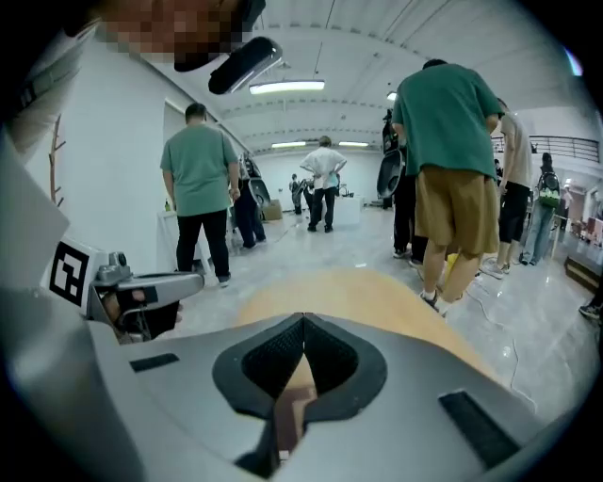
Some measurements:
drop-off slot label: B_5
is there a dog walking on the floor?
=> no, there's no dog in view.
delta depth pixel <330, 163> vs the spot located at <377, 292>?
=> 1.82 m
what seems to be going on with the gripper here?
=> the gripper is being held or moved around with its jaws closed at the tips while people stand around a big room.
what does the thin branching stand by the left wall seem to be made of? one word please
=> wood
Checking: how far is pixel <229, 250> from my camera right now?
=> 2.18 m
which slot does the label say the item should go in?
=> slot B_5
